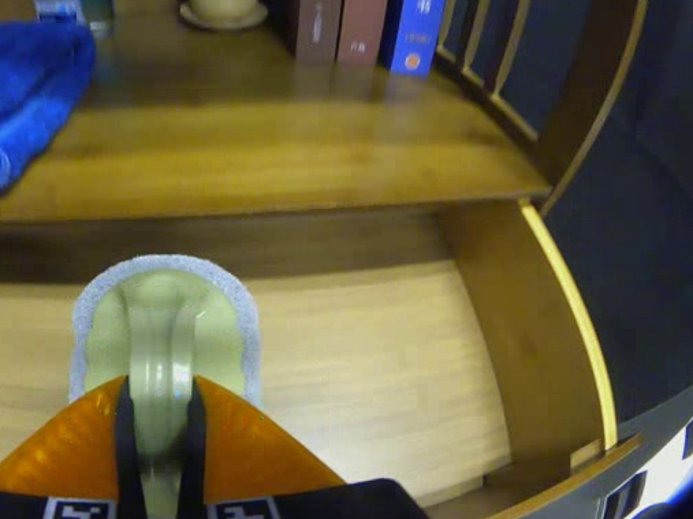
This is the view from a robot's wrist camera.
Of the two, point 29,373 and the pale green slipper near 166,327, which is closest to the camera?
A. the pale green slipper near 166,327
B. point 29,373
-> A. the pale green slipper near 166,327
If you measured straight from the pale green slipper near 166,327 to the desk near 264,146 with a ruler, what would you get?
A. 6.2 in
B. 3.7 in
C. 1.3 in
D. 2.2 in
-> A. 6.2 in
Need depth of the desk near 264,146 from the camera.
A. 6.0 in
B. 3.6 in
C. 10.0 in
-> C. 10.0 in
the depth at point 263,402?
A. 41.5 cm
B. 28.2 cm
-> B. 28.2 cm
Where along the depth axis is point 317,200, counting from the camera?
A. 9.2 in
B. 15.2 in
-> A. 9.2 in
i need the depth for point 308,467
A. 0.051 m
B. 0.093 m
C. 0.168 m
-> B. 0.093 m
